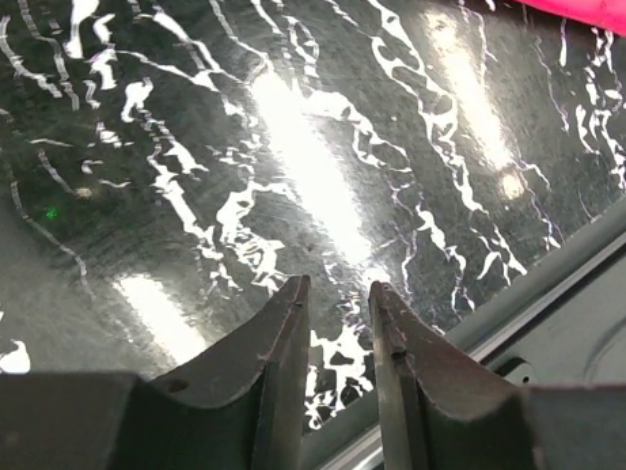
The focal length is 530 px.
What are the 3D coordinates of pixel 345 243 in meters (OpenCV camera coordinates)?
(0.020, 0.005, 0.326)

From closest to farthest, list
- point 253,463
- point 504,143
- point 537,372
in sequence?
point 253,463 < point 504,143 < point 537,372

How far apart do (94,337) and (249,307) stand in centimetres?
8.4

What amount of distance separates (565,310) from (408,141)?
188 mm

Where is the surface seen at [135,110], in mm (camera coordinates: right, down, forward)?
(-91, -64, 276)

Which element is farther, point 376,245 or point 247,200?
point 376,245

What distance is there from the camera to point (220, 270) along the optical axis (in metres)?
0.30

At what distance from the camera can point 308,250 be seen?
31.9 cm

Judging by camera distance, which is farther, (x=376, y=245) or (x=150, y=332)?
(x=376, y=245)

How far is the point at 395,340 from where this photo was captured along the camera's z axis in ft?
0.33

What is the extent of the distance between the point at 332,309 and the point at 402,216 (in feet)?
0.24

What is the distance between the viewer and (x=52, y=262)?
10.90 inches

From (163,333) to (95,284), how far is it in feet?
0.15

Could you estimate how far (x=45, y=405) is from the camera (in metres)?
0.03

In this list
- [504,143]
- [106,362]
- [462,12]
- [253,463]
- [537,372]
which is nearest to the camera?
[253,463]

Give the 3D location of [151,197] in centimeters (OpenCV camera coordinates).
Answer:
(-8.5, -2.0, 28.6)

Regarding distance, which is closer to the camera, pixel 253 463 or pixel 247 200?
pixel 253 463

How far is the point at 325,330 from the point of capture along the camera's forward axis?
1.089ft

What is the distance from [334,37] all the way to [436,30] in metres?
0.07

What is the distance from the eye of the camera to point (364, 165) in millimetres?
320

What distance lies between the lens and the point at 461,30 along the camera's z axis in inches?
12.73

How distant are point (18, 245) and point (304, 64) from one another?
0.18 meters

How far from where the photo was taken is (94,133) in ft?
0.89
